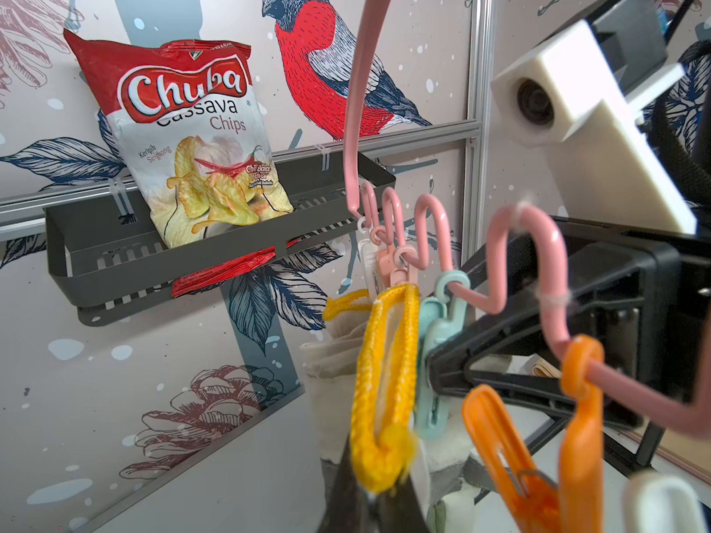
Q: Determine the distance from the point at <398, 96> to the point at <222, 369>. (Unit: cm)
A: 61.1 cm
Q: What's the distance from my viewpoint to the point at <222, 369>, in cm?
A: 55.8 cm
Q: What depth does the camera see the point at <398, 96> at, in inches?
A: 24.4 in
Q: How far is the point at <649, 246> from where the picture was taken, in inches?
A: 3.9 in
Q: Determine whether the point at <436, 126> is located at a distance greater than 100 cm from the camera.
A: no
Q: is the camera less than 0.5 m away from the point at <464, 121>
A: no
